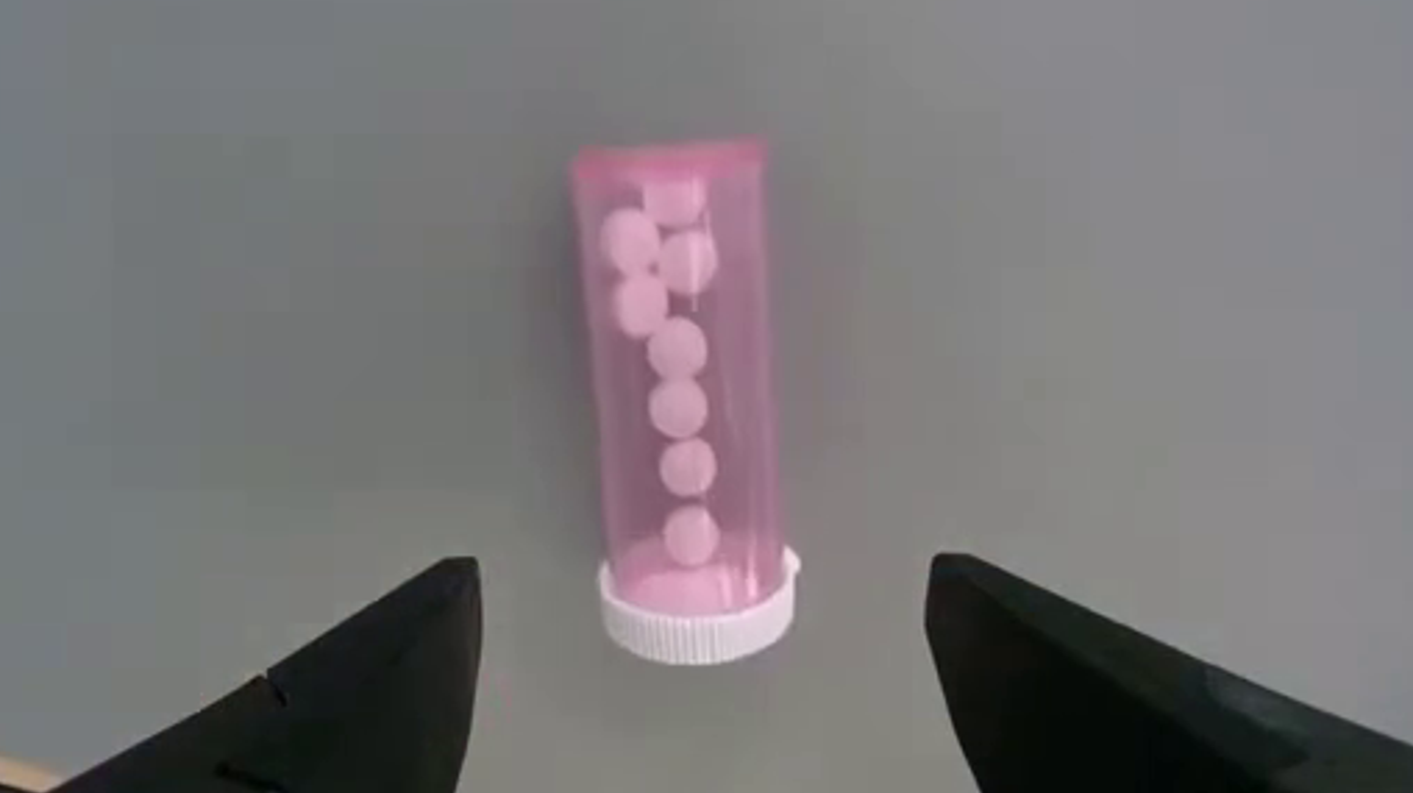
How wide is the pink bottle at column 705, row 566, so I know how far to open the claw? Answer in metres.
0.024 m
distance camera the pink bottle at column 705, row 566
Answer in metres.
0.122 m
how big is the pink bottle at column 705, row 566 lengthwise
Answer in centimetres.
6.6 cm
